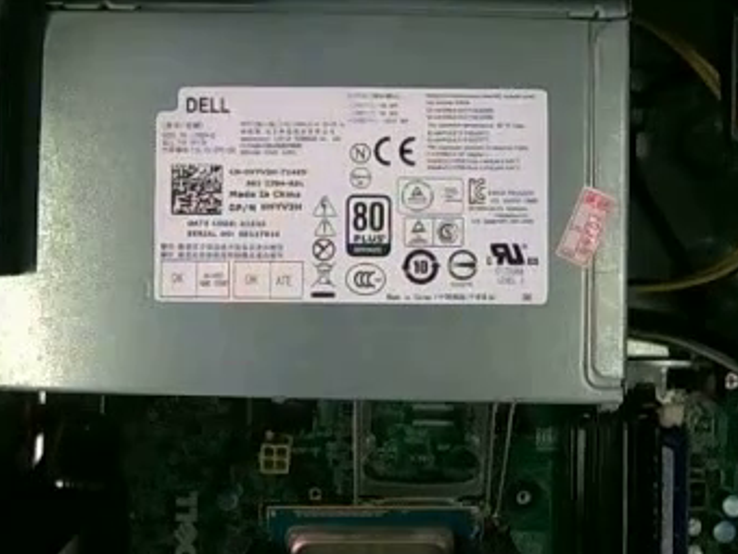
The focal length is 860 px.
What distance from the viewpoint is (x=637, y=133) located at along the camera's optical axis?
1.070 feet

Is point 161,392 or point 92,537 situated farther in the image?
point 92,537

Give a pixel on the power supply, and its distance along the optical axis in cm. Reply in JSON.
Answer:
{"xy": [283, 224], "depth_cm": 17.0}

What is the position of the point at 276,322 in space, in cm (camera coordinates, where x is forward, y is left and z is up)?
(17.1, 1.8, -0.9)

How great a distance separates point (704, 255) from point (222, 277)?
0.733 ft

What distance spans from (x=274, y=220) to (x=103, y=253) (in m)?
0.04

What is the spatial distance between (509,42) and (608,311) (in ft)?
0.19

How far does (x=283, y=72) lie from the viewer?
169 mm

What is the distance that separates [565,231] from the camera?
0.567 ft

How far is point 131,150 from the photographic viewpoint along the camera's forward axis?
0.552 feet

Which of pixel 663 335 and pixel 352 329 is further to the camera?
pixel 663 335

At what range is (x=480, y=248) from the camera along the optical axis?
172 millimetres

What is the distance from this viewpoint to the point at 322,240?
0.560 ft

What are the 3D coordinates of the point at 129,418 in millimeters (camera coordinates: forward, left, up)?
(311, 87, -51)

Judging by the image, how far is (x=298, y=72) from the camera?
0.555 feet

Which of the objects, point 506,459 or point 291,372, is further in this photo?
point 506,459

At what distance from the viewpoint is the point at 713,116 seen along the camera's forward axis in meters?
0.33

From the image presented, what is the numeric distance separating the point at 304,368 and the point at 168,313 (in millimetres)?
29
